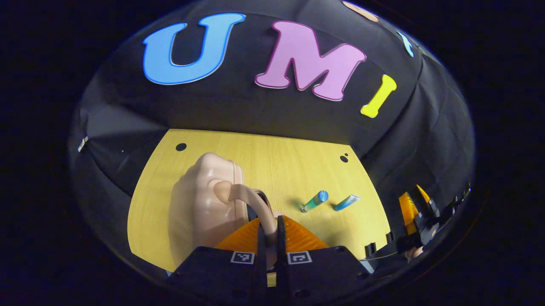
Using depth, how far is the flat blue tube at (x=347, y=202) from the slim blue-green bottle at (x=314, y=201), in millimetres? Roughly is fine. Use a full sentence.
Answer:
The distance of the flat blue tube at (x=347, y=202) from the slim blue-green bottle at (x=314, y=201) is about 147 mm.
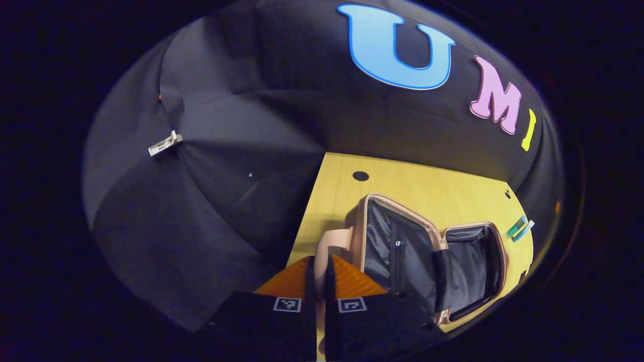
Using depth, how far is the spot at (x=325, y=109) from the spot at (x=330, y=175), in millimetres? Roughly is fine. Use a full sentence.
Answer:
The distance of the spot at (x=325, y=109) from the spot at (x=330, y=175) is about 244 mm.
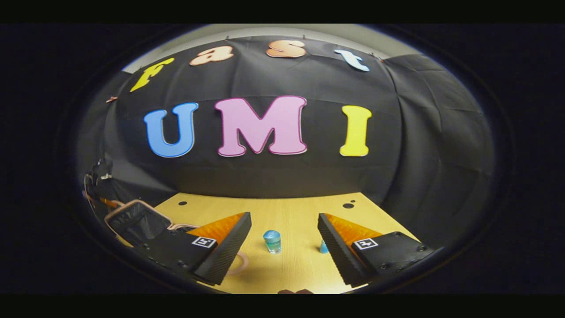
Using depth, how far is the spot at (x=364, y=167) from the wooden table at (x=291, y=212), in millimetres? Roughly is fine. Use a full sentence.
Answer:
The distance of the spot at (x=364, y=167) from the wooden table at (x=291, y=212) is about 462 mm.
